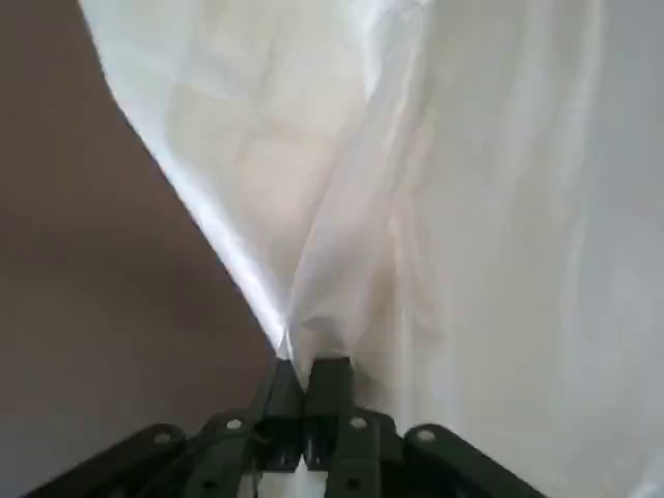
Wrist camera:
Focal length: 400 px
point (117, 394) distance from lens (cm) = 20.1
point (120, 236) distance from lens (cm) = 19.2
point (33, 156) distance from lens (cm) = 18.4
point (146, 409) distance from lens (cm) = 20.4
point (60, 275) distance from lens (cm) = 19.1
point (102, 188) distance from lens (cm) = 18.9
